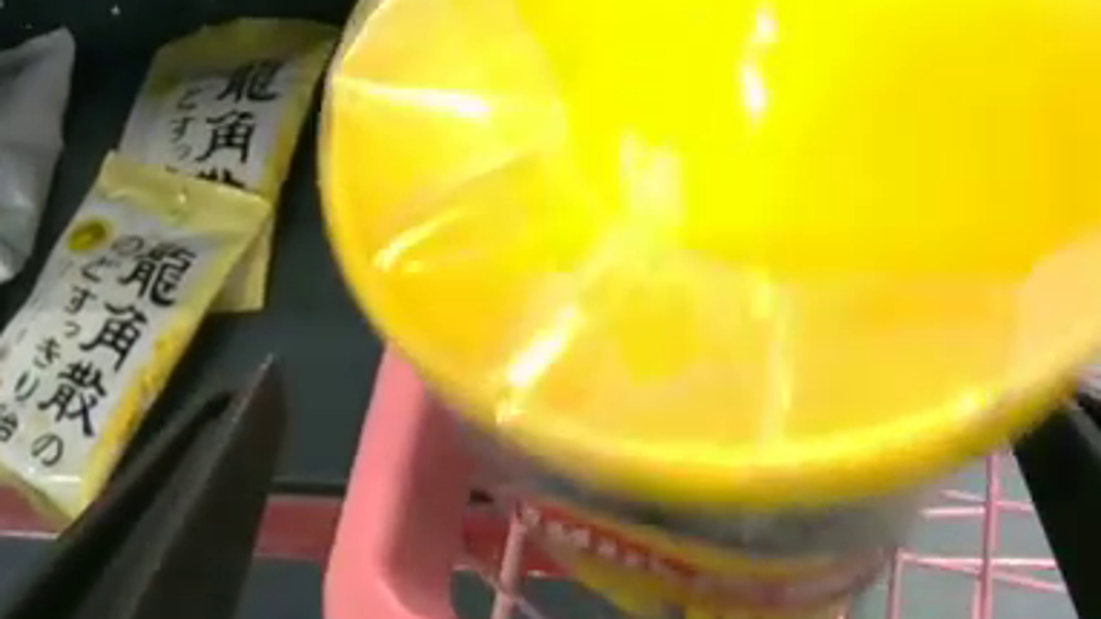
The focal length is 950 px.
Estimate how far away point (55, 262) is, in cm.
52.0
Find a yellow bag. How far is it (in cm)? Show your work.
Position in the image: (61, 394)
Endpoints: (9, 482), (193, 182)
Apparent span = √((193 - 9)² + (482 - 182)²) = 352 px
True span ≈ 18.3 cm
Depth = focal length · true span / apparent span = 950 · 18.3 / 352 = 49.4 cm
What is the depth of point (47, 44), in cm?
59.5
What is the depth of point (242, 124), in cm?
51.6
